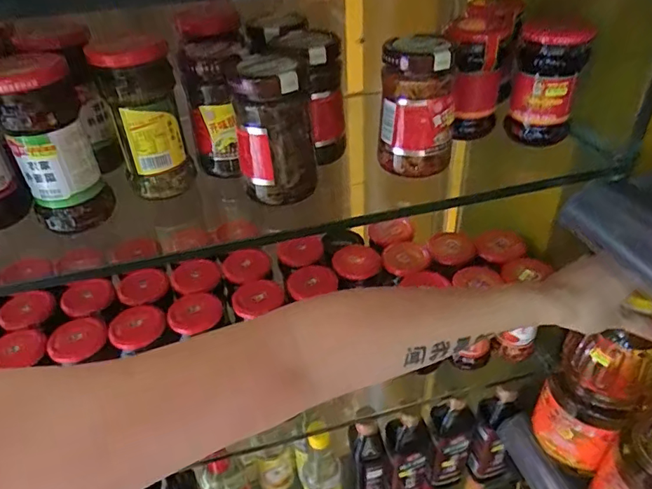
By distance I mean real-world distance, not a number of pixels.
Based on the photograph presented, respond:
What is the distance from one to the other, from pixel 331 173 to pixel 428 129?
380mm

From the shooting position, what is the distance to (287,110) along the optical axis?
0.401 m

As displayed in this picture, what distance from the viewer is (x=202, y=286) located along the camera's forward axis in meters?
0.635

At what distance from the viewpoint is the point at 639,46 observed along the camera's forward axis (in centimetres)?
50.1

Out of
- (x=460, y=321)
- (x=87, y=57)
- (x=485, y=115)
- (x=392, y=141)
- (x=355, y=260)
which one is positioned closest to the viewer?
(x=87, y=57)

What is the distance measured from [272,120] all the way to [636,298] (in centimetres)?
41.8

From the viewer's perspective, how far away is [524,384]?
74.2cm

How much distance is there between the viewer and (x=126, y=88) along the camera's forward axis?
39.7cm

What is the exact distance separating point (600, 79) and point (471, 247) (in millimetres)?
259

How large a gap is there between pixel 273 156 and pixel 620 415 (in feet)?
1.668

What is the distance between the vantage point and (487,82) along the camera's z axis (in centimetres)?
49.9

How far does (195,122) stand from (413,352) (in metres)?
0.290

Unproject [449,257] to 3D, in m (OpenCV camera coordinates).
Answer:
(0.169, 0.018, 0.673)

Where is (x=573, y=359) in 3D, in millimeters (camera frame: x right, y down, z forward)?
(296, 138, 586)

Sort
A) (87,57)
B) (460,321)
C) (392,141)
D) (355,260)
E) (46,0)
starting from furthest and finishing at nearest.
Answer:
1. (355,260)
2. (392,141)
3. (460,321)
4. (87,57)
5. (46,0)

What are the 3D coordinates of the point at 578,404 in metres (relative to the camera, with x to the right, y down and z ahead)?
(0.314, 0.199, 0.609)

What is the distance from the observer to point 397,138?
467 millimetres

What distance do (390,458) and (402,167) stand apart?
50.5cm

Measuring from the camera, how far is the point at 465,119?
51.6cm

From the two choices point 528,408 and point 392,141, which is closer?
point 392,141

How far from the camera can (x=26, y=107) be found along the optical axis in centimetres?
35.6

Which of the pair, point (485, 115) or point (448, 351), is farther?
point (485, 115)

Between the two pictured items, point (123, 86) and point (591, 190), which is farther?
point (591, 190)
